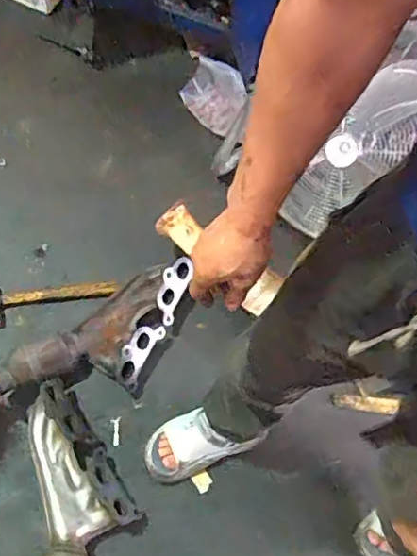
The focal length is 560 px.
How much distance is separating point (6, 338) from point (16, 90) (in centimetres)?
77.7

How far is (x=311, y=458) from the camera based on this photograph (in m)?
1.346

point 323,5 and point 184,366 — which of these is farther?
point 184,366

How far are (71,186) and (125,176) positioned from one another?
174 mm

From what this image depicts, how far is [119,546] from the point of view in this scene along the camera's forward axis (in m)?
1.219

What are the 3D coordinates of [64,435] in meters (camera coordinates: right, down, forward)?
(-0.324, 0.355, 1.216)

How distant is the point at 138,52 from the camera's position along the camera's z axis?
1.792m

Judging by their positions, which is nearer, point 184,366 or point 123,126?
point 184,366

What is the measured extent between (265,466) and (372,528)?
0.263m

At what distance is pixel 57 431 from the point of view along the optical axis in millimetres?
1215

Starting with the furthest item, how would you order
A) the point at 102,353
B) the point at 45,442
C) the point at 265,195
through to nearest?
the point at 102,353 > the point at 45,442 > the point at 265,195

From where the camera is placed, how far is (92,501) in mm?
1146

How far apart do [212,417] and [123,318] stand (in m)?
0.354

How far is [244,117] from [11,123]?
685 millimetres

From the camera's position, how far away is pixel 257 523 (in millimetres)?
1319

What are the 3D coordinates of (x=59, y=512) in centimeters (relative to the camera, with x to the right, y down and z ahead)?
(-31.0, 48.9, 111.4)

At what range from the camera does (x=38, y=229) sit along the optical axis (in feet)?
5.506

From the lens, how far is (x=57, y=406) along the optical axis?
1.240 meters

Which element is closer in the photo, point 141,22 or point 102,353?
point 102,353

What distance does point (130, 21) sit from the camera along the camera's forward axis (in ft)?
5.815

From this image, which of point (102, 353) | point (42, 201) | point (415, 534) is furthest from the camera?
point (42, 201)

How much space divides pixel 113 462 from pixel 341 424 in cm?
55.5

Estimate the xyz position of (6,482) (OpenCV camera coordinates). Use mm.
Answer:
(-457, 463, 1199)
